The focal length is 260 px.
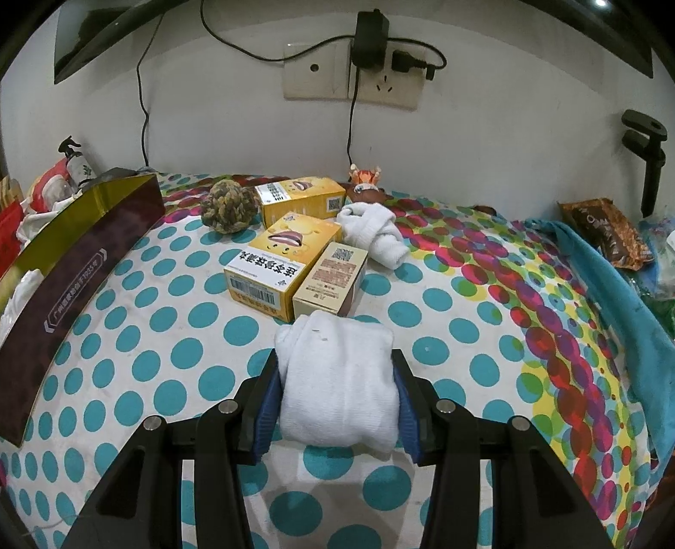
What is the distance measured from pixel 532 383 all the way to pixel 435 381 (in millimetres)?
79

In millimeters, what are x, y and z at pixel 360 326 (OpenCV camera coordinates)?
(10, 23, 118)

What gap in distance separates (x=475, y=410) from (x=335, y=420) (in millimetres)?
95

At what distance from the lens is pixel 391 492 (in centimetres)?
9.3

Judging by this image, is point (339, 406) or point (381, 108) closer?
point (339, 406)

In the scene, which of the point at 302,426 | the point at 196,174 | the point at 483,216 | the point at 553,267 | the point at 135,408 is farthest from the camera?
the point at 196,174

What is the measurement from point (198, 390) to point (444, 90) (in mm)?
372

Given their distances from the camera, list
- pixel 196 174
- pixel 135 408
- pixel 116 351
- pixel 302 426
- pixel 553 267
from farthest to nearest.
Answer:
pixel 196 174 → pixel 553 267 → pixel 116 351 → pixel 135 408 → pixel 302 426

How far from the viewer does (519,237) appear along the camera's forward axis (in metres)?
0.281

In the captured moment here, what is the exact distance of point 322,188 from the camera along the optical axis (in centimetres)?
25.8

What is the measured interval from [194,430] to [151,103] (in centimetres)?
50.8

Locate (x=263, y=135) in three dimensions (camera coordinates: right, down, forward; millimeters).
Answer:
(-103, -197, 326)

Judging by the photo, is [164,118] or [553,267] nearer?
[553,267]

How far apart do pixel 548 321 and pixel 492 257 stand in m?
0.090

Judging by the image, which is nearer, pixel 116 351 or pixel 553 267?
pixel 116 351

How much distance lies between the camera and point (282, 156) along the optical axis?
1.126 feet

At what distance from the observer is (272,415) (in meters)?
0.084

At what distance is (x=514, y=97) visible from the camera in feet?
0.704

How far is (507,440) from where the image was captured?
57 millimetres

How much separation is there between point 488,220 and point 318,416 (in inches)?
12.77

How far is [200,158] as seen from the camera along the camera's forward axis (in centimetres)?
36.4

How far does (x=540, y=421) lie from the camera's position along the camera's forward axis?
11.3cm

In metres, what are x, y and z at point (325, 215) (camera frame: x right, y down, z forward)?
(-0.013, -0.061, 0.268)
